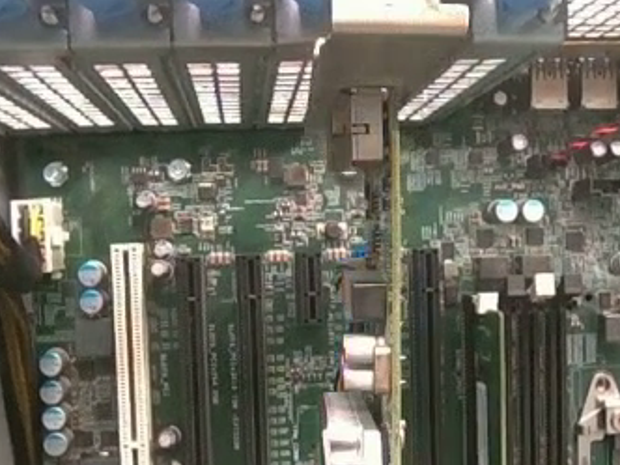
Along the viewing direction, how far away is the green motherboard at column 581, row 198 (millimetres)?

Approximately 269 mm

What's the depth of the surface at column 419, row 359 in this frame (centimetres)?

Approximately 26.0 cm

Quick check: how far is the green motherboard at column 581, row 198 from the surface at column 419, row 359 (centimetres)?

Approximately 8.4 cm

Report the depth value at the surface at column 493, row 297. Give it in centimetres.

Approximately 24.5 cm

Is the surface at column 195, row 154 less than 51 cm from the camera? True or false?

True

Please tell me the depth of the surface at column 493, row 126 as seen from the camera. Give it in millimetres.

Approximately 267 mm

